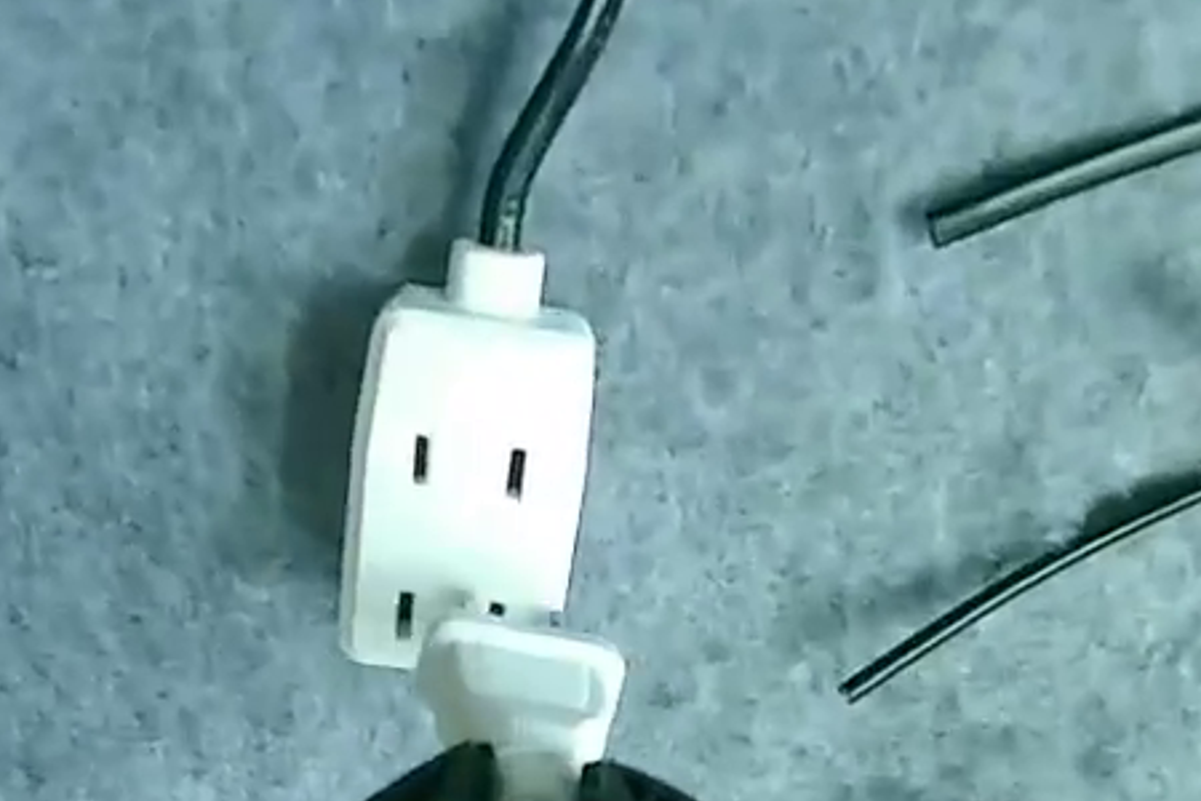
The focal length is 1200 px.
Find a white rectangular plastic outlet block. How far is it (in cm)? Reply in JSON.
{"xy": [476, 399], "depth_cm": 14.7}
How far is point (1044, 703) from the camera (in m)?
0.19
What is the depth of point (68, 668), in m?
0.18
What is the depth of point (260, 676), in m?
0.18
